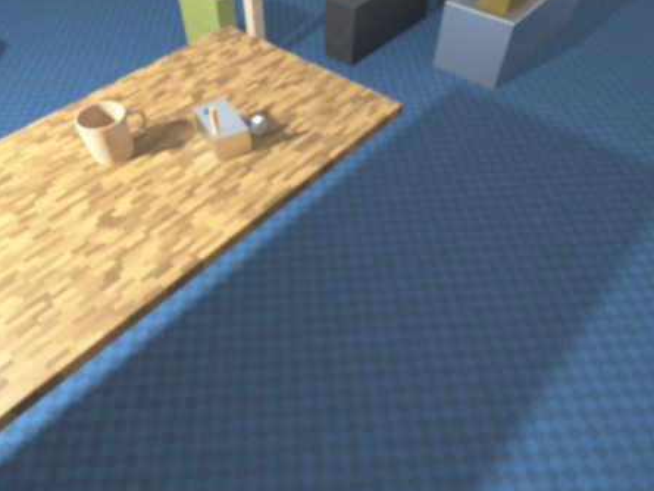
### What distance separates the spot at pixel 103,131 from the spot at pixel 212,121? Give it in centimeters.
20.8 cm

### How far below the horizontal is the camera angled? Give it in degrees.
50 degrees

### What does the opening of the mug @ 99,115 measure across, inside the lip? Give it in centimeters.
9.0 cm

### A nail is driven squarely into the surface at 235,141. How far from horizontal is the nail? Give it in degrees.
1 degree

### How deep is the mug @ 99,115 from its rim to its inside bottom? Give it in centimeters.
8.6 cm

